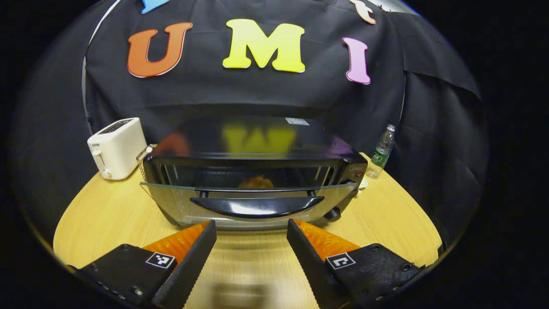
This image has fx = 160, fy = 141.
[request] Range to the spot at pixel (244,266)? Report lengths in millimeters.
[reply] Roughly 190 mm.
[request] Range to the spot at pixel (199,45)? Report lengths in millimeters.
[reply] Roughly 414 mm.
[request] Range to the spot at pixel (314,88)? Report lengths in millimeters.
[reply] Roughly 585 mm.
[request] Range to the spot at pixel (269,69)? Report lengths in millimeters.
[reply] Roughly 524 mm.
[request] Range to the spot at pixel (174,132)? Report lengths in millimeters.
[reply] Roughly 223 mm.
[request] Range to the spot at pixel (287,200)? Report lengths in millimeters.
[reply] Roughly 158 mm.
